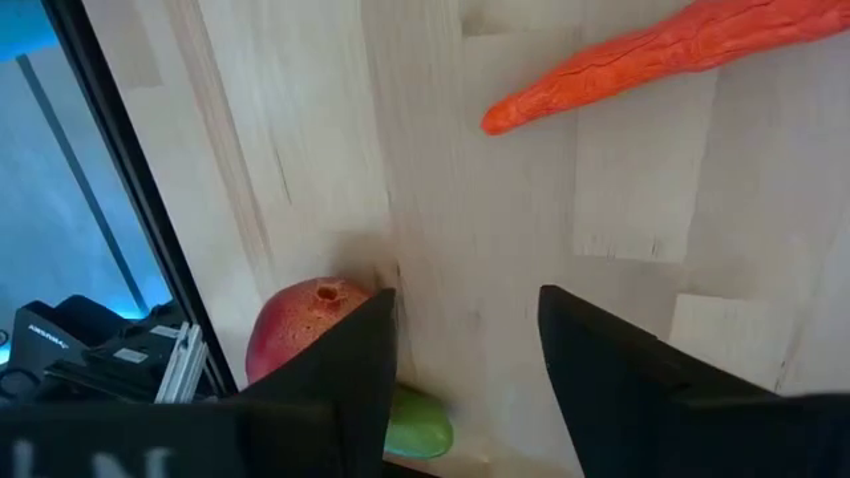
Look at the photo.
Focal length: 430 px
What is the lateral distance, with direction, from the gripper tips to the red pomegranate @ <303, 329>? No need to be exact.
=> Left by 3 inches.
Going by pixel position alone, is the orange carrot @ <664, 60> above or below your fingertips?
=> Above.
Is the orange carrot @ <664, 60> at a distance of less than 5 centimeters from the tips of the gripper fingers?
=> No.
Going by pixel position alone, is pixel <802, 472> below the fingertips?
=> Yes.
